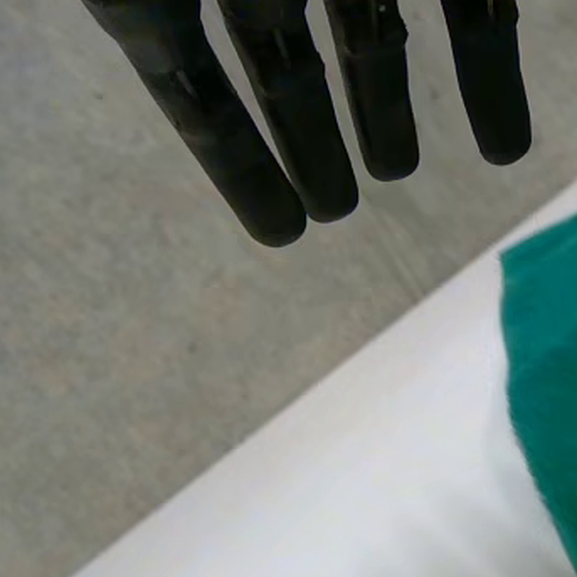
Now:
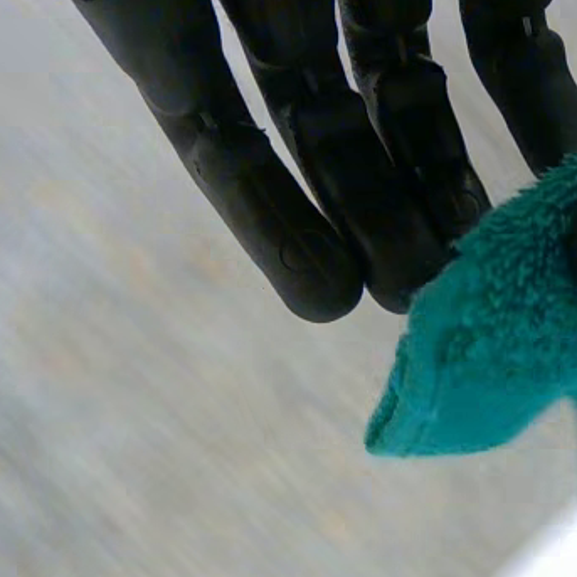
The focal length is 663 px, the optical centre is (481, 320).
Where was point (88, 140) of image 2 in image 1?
out of view
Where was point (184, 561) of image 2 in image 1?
out of view
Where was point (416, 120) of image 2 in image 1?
moved
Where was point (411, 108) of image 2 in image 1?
moved
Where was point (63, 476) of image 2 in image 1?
out of view
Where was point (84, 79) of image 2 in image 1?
out of view
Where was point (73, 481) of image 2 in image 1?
out of view
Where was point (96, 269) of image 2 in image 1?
out of view
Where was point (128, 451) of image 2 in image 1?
out of view
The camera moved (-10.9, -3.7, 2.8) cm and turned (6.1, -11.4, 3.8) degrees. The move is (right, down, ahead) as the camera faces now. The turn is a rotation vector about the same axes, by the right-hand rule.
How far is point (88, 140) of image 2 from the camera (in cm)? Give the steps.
In image 1: out of view, so can't triangulate
Estimated depth ≈ 52.4 cm
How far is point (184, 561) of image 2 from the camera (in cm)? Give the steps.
In image 1: out of view, so can't triangulate
Estimated depth ≈ 55.0 cm
